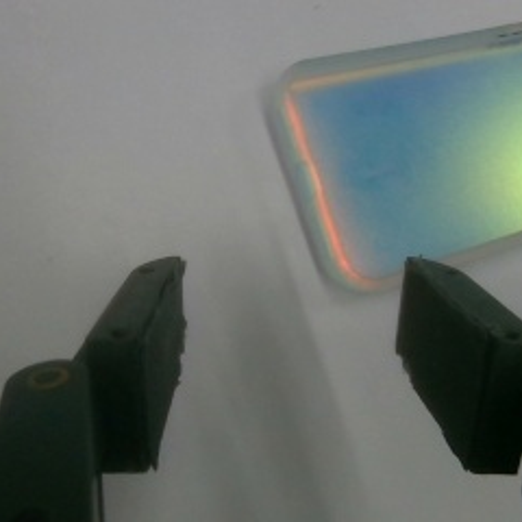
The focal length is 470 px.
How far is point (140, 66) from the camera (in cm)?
14.4
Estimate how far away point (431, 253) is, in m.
0.15
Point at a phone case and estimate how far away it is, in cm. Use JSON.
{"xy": [451, 135], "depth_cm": 16.2}
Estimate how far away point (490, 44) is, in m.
0.17
